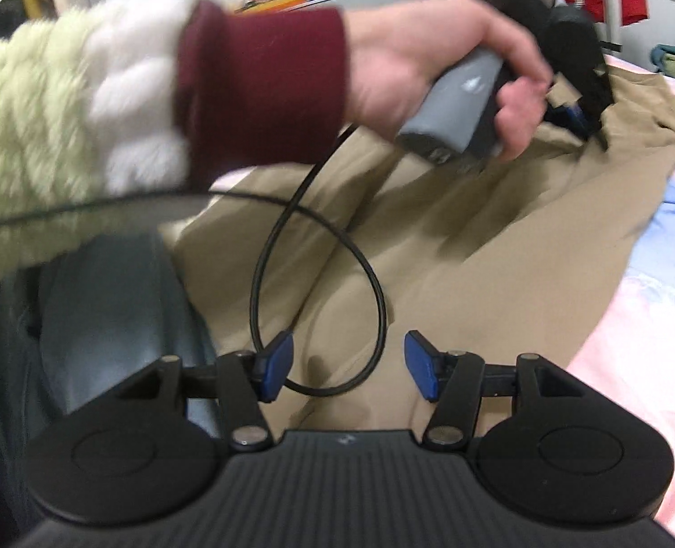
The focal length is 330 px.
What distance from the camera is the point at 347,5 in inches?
42.72

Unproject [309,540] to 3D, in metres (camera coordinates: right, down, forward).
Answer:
(-0.005, 0.040, 0.038)

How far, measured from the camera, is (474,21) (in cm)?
13.2

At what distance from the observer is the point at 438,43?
0.139m

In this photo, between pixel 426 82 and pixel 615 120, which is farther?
pixel 615 120

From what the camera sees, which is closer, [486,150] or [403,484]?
[403,484]

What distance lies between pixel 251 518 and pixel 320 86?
0.162 meters

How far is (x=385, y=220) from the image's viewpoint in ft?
0.840

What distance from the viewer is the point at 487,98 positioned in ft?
0.477

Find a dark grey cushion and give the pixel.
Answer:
[96, 322]

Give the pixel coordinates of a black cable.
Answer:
[366, 266]

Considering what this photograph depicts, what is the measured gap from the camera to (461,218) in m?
0.242

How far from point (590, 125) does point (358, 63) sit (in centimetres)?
21.9

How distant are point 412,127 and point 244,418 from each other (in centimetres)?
14.2

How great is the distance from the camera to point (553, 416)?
0.056m

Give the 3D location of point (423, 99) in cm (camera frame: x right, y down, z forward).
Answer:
(4.5, -9.1, 15.4)

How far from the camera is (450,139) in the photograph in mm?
142

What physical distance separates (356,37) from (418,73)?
0.038 meters

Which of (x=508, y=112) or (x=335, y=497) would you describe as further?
(x=508, y=112)
